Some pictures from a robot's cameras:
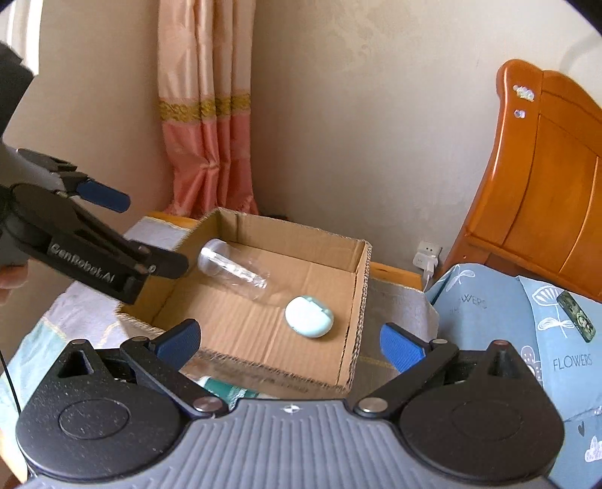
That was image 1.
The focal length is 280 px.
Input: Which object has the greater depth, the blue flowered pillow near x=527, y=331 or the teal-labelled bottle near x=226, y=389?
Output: the blue flowered pillow
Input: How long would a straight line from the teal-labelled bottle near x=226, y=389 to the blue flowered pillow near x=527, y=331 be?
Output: about 69.1 centimeters
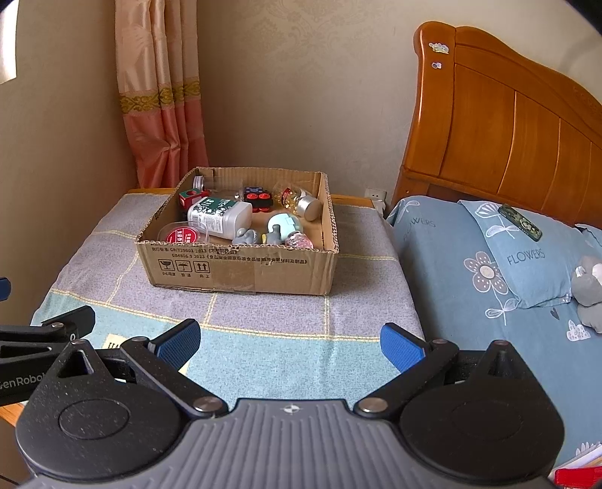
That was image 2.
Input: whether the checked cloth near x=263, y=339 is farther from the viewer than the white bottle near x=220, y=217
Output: no
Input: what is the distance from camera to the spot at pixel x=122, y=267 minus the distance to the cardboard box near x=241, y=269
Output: about 5.2 centimeters
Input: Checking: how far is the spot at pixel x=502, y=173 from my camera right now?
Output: about 73.5 centimeters
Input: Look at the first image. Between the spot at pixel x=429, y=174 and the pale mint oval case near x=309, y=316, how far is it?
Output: about 71.1 centimeters
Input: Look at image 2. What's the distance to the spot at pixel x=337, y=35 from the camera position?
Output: about 71.7 centimeters
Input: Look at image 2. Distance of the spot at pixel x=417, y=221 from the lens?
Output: about 73.0 centimeters
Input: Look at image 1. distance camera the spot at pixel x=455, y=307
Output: about 59.6 centimeters
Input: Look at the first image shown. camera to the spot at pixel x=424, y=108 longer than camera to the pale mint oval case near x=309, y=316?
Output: yes
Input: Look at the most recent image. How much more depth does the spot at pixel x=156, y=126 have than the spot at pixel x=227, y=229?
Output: about 28.0 centimeters
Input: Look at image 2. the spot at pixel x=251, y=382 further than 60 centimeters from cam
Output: no
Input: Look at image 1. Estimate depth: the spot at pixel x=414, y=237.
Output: about 94.3 centimeters
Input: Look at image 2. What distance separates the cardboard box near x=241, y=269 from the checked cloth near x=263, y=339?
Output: about 8.8 centimeters
